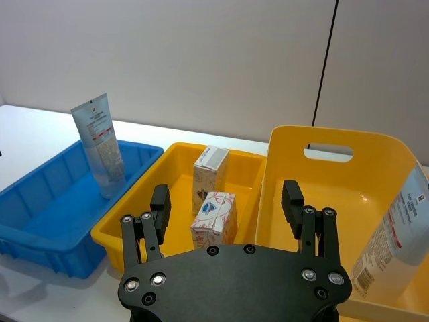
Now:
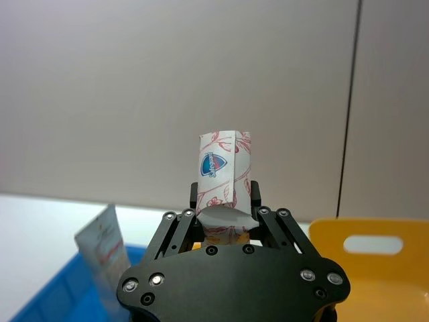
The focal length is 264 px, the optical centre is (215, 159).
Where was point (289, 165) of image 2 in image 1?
[268, 84]
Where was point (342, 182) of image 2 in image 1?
[313, 102]
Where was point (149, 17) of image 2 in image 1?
out of view
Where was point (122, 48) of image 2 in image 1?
out of view
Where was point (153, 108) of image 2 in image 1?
[146, 20]
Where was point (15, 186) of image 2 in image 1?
[17, 97]
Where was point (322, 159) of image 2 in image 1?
[297, 79]
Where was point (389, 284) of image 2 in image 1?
[338, 188]
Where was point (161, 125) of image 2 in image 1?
[154, 38]
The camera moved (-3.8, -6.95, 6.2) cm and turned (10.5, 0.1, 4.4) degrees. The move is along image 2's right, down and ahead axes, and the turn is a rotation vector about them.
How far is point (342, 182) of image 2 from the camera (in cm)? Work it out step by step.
Same point in image 1: (313, 102)
Lens distortion: small
Corrected for the turn = (313, 102) rotated by (-10.5, -0.1, -4.4) degrees = (307, 144)
Shift in y = 144 - 182 = -38 px
Pixels from centre = 144 - 159 = -15 px
Depth = (focal length * move down - pixels from centre * move ahead) / shift = (264 * (-6.95) - (-15) * 6.2) / (-38) = (-1834.8 - (-93)) / (-38) = -1741.8 / (-38) = 45.8 cm
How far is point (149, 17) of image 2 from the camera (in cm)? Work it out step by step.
Same point in image 1: out of view, so can't triangulate
Depth by eye ~ 43.7 cm
